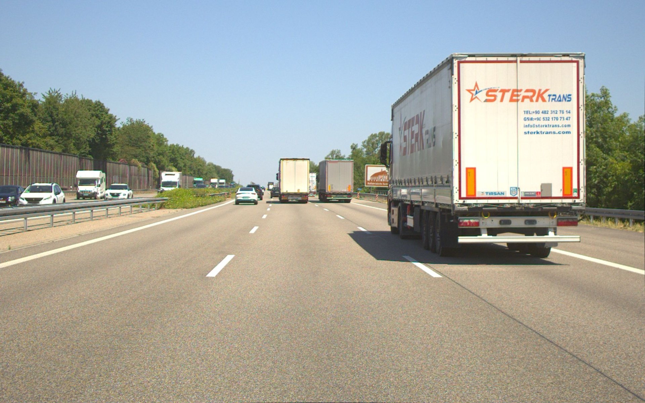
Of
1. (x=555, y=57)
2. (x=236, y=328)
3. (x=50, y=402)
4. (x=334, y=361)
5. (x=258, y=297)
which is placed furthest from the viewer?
(x=555, y=57)

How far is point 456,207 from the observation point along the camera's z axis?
23496 millimetres

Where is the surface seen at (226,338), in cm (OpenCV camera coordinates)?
(-93, 138, 1136)

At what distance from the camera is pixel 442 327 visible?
12311mm

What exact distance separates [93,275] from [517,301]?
23.9 ft

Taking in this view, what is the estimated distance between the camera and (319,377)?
9.09 meters

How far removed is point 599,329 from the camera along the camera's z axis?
40.5 feet

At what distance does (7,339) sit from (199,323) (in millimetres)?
2170

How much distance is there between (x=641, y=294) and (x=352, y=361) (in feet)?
25.6

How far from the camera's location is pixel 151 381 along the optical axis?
8769 millimetres

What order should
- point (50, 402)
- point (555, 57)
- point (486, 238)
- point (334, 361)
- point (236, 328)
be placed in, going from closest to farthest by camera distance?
1. point (50, 402)
2. point (334, 361)
3. point (236, 328)
4. point (555, 57)
5. point (486, 238)

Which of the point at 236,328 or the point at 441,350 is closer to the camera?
the point at 441,350

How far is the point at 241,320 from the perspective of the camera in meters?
12.9

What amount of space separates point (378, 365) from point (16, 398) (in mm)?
3152

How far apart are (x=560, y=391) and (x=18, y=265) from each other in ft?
47.3

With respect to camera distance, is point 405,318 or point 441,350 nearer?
point 441,350

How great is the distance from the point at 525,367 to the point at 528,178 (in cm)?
1149

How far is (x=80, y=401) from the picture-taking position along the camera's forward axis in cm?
799

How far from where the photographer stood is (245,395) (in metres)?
8.32

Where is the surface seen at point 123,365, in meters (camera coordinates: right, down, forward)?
(-1.64, 1.40, 9.62)

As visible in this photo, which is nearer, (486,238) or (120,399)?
(120,399)

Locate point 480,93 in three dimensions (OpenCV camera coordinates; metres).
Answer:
(2.92, -1.88, 21.01)

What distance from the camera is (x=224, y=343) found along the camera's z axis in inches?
441
